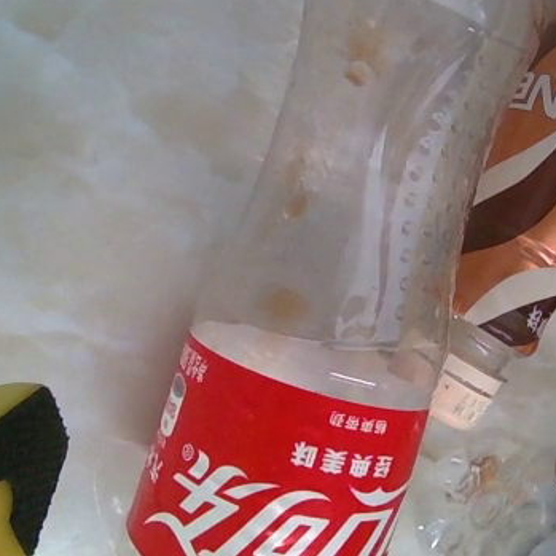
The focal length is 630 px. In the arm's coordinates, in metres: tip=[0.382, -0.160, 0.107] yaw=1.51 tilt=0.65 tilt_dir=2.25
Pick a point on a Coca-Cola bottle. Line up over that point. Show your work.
Coca-Cola bottle: pixel (281, 465)
Where the gripper would land: (276, 354)
Error right in the picture ~ -0.001 m
Error up in the picture ~ -0.022 m
Picture right, in the arm's axes = (cos(yaw), sin(yaw)) = (cos(1.51), sin(1.51)) = (0.061, 0.998)
Picture up, in the arm's axes = (-sin(yaw), cos(yaw)) = (-0.998, 0.061)
Move = error right * picture right + error up * picture up = -0.001 * (0.061, 0.998) + (-0.022) * (-0.998, 0.061) = (0.022, -0.002) m
Goal = tip + move = (0.382, -0.160) + (0.022, -0.002) = (0.404, -0.162) m
Length of the move = sqrt(0.022**2 + (-0.002)**2) = 0.022 m
Lined up before the move (within 0.02 m)? 0.022 >= 0.02, so no
